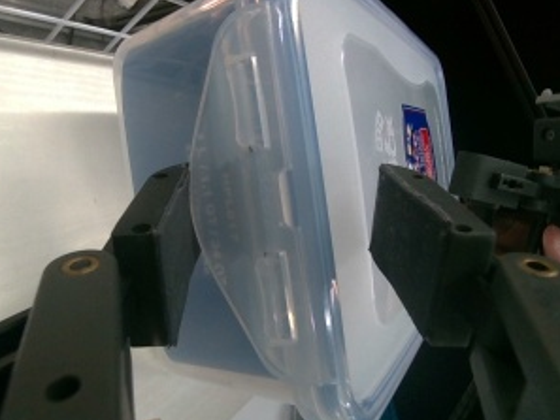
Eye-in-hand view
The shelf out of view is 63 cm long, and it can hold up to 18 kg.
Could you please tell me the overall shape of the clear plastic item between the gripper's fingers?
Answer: It is a rectangular box shape with rounded corners.
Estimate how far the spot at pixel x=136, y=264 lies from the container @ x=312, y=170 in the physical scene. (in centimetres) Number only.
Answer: 4.8
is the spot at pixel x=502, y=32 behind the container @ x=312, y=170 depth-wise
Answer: Yes
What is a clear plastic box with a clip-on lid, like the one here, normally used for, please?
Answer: It is normally used for storing things such as food.
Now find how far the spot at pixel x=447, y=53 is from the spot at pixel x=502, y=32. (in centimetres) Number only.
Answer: 12.9
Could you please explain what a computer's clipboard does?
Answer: It temporarily holds copied or cut data so that it can be pasted elsewhere.
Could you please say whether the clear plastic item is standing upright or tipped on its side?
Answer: It is tipped on its side.
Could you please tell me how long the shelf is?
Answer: 63 cm
